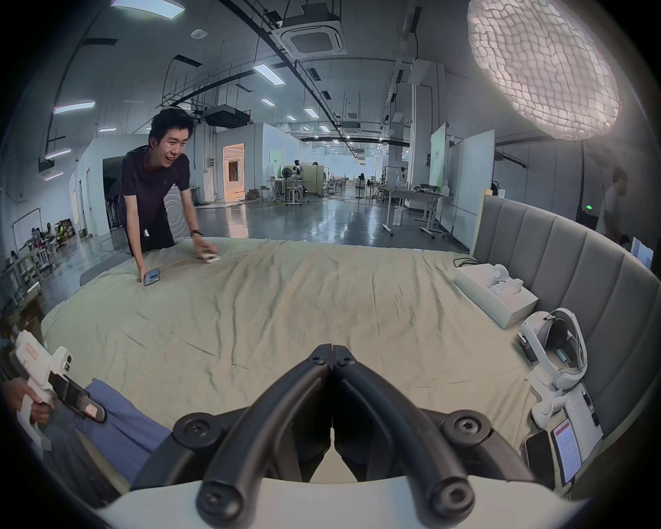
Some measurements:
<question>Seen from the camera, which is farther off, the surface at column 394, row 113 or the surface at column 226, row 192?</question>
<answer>I think the surface at column 226, row 192.</answer>
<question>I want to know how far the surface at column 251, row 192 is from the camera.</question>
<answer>About 6.47 m from the camera.</answer>
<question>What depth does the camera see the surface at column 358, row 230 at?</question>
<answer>Roughly 3.35 m from the viewpoint.</answer>
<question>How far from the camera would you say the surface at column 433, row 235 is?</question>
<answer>That's 3.07 m.</answer>
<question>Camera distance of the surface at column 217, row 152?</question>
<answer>That's 6.10 m.</answer>
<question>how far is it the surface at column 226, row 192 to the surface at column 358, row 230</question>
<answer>6.13 m or so.</answer>
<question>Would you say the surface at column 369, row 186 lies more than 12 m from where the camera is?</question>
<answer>no</answer>
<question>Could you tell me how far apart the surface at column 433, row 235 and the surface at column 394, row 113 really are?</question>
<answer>Close to 5.40 m.</answer>
